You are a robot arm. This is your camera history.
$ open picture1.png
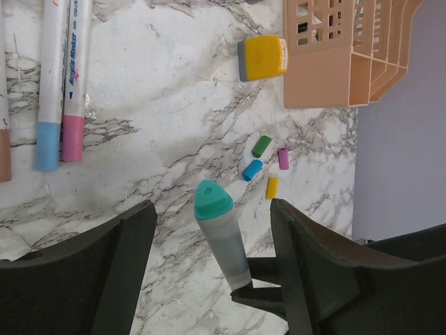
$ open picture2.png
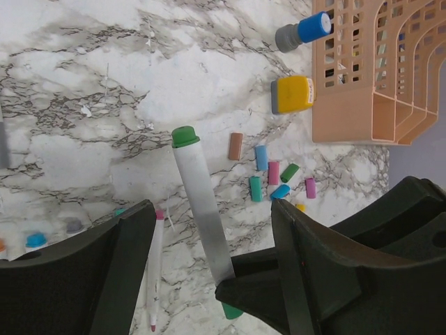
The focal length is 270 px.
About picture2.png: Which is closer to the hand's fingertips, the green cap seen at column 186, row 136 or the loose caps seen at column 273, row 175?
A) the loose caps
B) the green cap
B
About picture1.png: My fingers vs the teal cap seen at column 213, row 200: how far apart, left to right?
right by 0.3 centimetres
